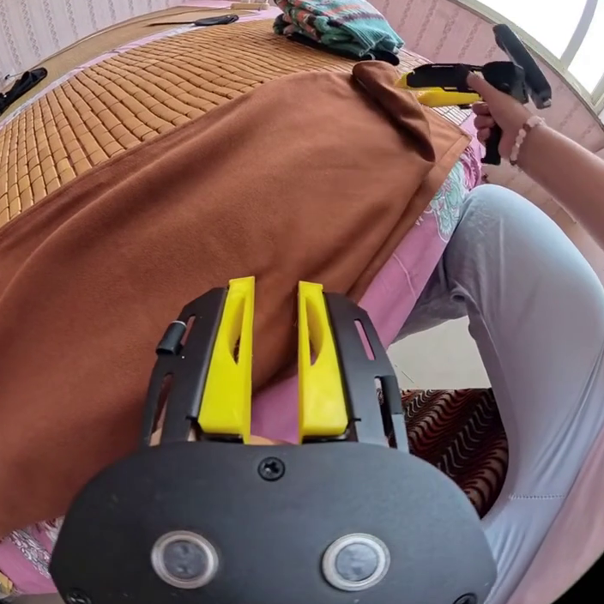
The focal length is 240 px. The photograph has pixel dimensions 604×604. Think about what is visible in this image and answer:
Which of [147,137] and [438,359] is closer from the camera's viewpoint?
[147,137]

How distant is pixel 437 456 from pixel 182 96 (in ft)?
2.193

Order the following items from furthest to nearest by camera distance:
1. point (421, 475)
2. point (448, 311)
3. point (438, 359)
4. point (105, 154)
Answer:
point (438, 359) → point (448, 311) → point (105, 154) → point (421, 475)

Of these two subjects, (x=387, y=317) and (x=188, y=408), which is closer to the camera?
(x=188, y=408)

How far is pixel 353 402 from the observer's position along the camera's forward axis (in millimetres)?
71

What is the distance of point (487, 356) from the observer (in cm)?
25.9

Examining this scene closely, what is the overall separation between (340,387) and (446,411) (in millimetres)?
391

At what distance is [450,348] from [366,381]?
1.023 meters

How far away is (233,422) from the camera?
0.206 ft

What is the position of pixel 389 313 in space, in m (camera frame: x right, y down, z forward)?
(0.083, 0.012, 0.223)

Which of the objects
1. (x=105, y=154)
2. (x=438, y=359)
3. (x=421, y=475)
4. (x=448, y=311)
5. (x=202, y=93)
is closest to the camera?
(x=421, y=475)

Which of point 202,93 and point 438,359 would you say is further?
point 438,359

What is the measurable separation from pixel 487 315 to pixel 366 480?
29.9 cm

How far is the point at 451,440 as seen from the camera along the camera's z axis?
0.286m

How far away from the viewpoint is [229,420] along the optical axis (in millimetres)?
63

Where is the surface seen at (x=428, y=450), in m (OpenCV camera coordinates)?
(0.194, 0.227, 0.304)

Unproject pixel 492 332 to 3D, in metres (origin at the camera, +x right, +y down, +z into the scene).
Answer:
(0.233, 0.042, 0.245)

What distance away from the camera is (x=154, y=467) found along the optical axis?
4.4cm

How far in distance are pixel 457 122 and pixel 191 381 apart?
639 millimetres

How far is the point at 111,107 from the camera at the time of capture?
0.235 metres

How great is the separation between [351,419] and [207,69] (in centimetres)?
55.7

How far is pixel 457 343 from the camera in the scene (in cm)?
90.7

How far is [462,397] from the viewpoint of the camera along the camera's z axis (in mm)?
344
